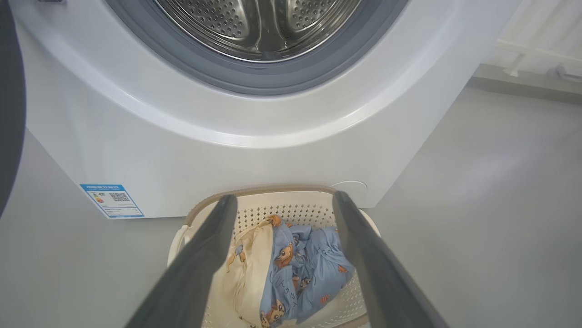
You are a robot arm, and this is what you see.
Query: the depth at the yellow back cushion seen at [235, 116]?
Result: I'd need a view that shows the yellow back cushion, and this one doesn't.
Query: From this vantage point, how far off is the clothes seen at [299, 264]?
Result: 41.5 cm
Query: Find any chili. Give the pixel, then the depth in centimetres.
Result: I can't see the chili here.
